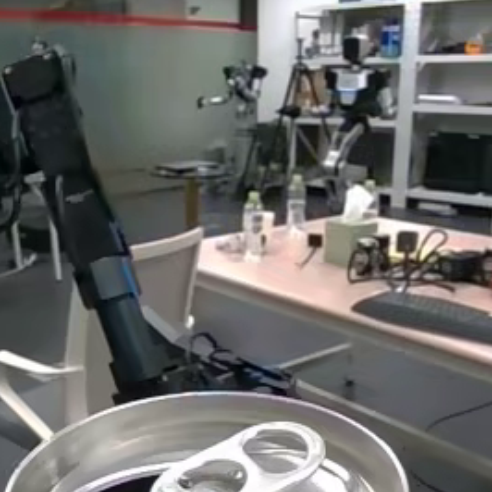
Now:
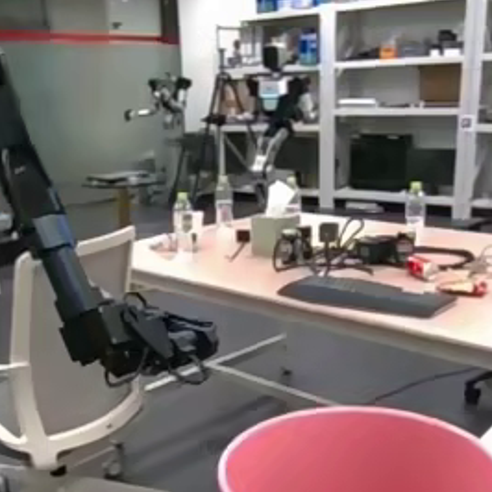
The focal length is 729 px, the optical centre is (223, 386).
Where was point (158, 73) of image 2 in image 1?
[233, 60]
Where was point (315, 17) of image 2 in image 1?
[399, 8]
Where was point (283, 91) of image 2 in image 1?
[362, 85]
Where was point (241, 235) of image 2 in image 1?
[313, 240]
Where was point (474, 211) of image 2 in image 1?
out of view
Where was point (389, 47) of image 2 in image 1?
[475, 42]
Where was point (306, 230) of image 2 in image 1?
[384, 239]
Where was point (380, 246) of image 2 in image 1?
[464, 262]
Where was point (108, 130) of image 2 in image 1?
[179, 116]
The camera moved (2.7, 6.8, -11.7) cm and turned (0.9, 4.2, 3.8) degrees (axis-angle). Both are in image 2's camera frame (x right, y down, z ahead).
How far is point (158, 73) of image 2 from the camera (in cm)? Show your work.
Same point in image 1: (233, 60)
Lens distortion: small
Without the rotation = (233, 60) rotated by (-0.9, -4.2, -3.8) degrees = (158, 75)
Shift in y = 75 - 73 = 2 px, too small to triangulate
Estimated depth ≈ 780.5 cm
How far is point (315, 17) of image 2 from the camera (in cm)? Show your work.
Same point in image 1: (399, 8)
Lens distortion: small
Without the rotation = (399, 8) rotated by (-0.9, -4.2, -3.8) degrees = (318, 19)
Shift in x = 318 - 315 = 3 px, too small to triangulate
Estimated depth ≈ 724.6 cm
